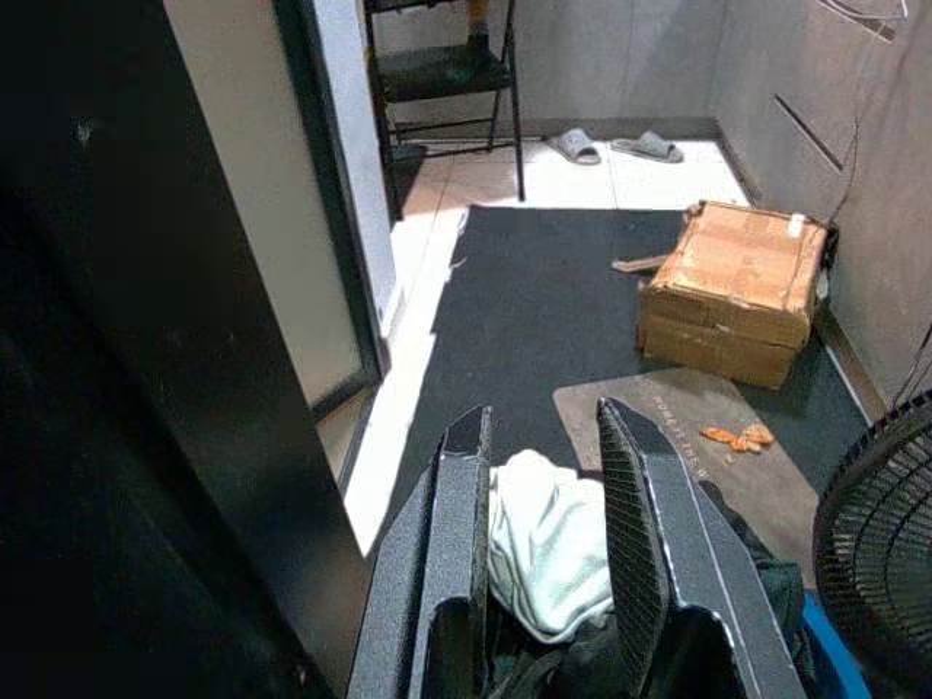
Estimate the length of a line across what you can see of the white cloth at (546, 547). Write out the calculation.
Physical size: about 12.3 cm
Edge pixels: (539, 454), (555, 644)
Size in pixels = sqrt((555 - 539)^2 + (644 - 454)^2) = 191 px
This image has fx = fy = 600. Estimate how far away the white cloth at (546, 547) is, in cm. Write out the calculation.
Distance = focal length * physical size / size in pixels = 600 * 12.3 / 191 = 38.6 cm
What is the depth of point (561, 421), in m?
1.13
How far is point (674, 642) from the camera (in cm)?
6.9
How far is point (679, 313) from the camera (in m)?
1.14
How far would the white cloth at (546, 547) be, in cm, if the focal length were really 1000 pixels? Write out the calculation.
Distance = focal length * physical size / size in pixels = 1000 * 12.3 / 191 = 64.4 cm
